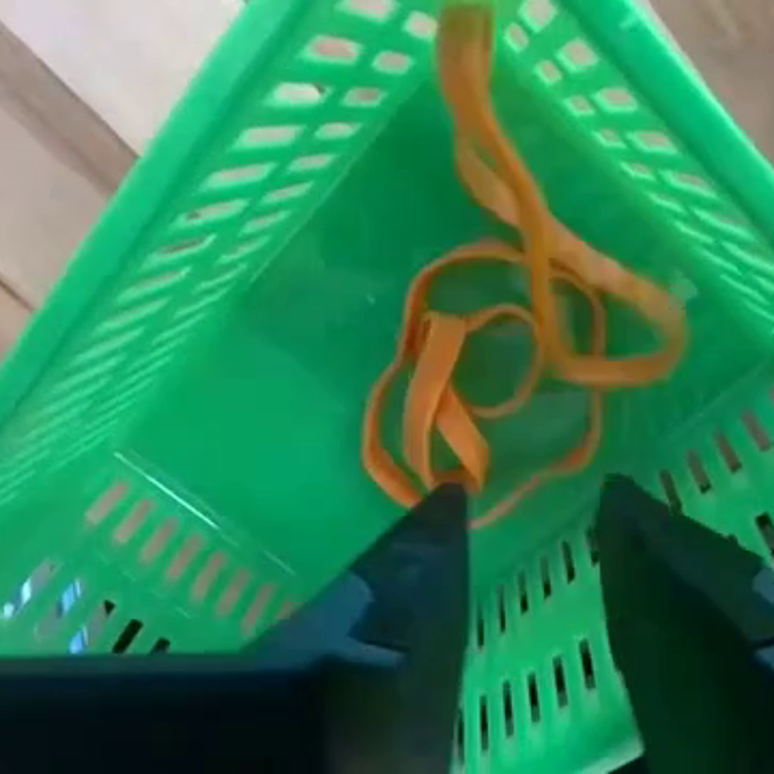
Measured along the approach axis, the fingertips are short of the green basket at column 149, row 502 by 47 mm.
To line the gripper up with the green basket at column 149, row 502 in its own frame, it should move 87 mm left and 26 mm down.
